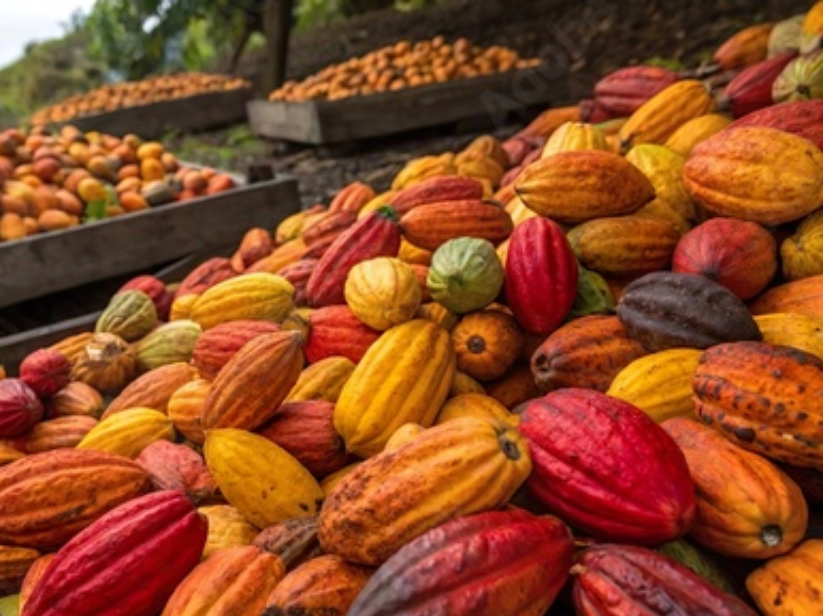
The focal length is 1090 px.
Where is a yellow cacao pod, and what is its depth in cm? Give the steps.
Location: (395, 384)
Opposite edges: (346, 448), (442, 329)
Size in the image = √((442 − 346)² + (448 − 329)²) = 153 px
Physical size ≈ 16.5 cm
Depth = focal length × physical size ÷ size in the image = 1090 × 16.5 ÷ 153 = 117.5 cm
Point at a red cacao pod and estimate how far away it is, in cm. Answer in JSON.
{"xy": [461, 589], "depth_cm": 95.9}
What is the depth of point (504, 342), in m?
1.22
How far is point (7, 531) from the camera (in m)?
1.16
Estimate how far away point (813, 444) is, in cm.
101.5
